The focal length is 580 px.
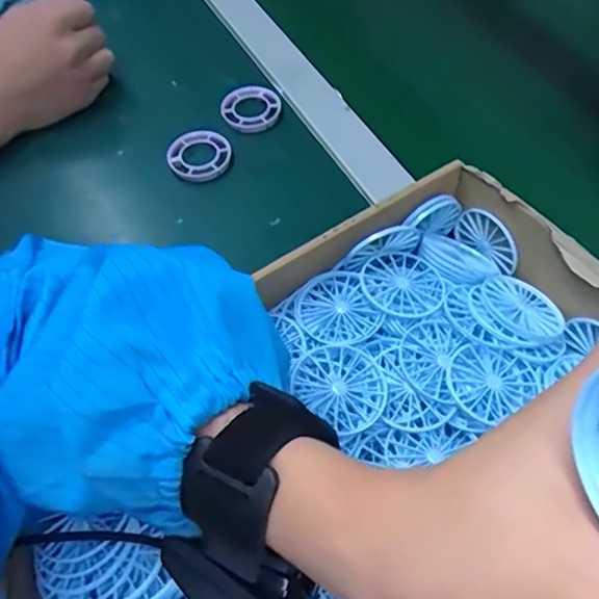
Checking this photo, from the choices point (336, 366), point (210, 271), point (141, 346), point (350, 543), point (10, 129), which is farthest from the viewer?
point (10, 129)

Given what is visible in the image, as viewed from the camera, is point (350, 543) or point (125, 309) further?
point (125, 309)

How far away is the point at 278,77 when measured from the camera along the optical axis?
0.544m

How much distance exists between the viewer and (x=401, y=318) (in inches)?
13.33

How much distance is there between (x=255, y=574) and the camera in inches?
7.94

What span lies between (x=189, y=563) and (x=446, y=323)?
0.193 metres

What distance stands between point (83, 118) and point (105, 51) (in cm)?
6.3

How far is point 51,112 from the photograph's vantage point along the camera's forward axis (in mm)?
504

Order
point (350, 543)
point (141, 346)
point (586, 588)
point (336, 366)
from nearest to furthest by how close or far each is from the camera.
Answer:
point (586, 588), point (350, 543), point (141, 346), point (336, 366)

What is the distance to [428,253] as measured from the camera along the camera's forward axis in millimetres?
369

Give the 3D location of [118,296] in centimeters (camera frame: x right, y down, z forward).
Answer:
(-6.3, -0.1, 20.1)

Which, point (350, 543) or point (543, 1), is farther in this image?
point (543, 1)

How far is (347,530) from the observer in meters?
0.162

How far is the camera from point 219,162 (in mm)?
484

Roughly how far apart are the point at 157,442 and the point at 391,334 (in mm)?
180

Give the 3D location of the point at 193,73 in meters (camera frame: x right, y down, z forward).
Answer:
(-0.103, -0.222, 0.571)

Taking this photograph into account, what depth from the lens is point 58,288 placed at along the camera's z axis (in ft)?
0.756

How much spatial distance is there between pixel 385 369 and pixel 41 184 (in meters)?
0.346

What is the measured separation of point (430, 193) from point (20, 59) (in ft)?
1.128

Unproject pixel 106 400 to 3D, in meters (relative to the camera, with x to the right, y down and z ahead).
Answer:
(-0.062, 0.033, 0.188)

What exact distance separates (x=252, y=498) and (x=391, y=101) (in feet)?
2.685

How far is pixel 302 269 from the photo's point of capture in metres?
0.345

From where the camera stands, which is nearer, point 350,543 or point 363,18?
point 350,543
